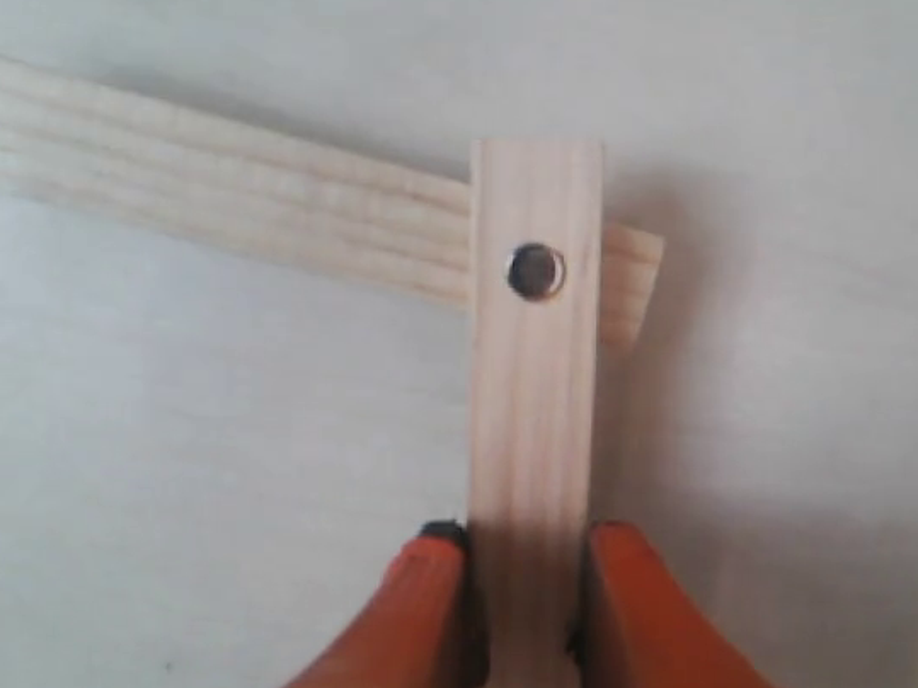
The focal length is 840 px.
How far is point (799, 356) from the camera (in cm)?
13.6
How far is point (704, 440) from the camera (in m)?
0.14
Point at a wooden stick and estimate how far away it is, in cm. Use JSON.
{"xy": [167, 167], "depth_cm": 11.7}
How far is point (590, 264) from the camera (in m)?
0.10
